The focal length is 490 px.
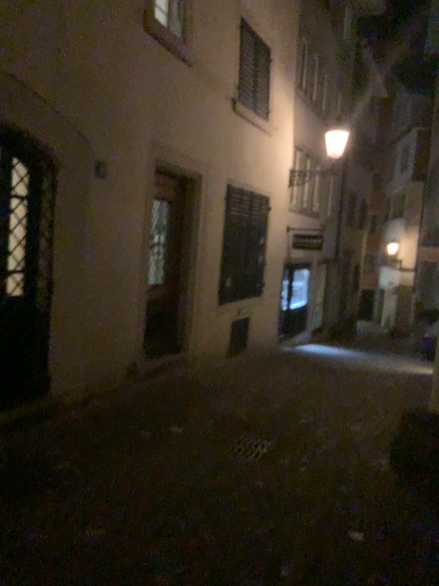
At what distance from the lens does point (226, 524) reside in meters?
3.07

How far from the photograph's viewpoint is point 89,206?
4863mm

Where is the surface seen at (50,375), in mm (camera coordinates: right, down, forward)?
(-1607, 847, 4711)

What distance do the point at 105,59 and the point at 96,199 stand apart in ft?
4.31

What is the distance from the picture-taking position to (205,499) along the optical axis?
134 inches

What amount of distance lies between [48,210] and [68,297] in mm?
845

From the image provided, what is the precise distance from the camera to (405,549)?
288 centimetres

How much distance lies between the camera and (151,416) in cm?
487

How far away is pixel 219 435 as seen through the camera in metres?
4.75

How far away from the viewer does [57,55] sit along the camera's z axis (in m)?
4.16

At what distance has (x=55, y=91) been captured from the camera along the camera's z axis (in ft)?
13.9

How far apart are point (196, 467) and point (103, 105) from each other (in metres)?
3.43

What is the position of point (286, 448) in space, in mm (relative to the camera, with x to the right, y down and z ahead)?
(613, 1478, 4504)

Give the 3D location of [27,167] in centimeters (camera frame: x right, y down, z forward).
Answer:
(-167, -104, 432)

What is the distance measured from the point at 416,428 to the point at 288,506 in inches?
52.0

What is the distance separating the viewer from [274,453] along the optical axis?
4.37 m
